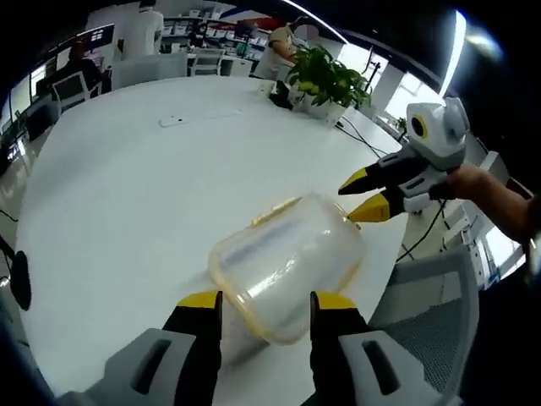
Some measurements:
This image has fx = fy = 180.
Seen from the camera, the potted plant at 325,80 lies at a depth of 0.544m.
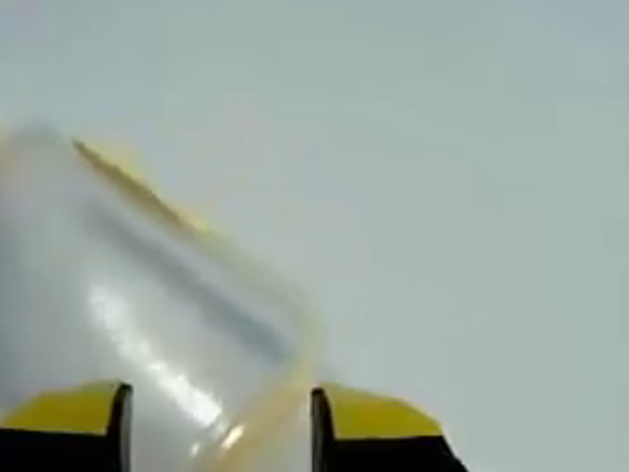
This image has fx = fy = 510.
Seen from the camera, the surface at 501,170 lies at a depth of 0.278m.
